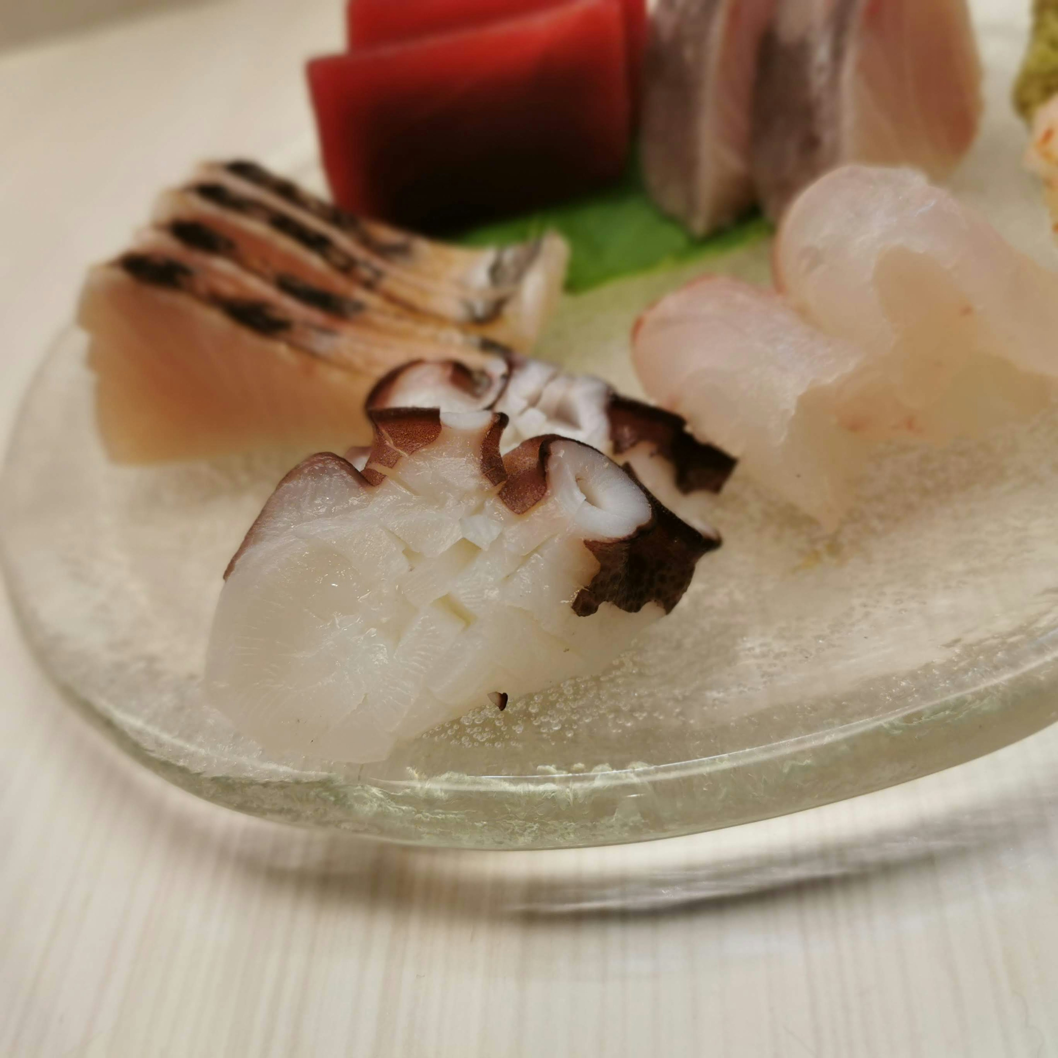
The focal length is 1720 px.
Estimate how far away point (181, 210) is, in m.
0.223
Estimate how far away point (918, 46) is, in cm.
21.4
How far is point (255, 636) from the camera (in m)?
0.162
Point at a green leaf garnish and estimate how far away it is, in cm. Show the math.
Location: (615, 234)
Edge pixels: (464, 234), (765, 234)
Size in pixels = 765 − 464 = 301 px
Actual size ≈ 4.2 cm
Depth = focal length × actual size ÷ size in pixels = 1720 × 4.2 ÷ 301 = 24.0 cm
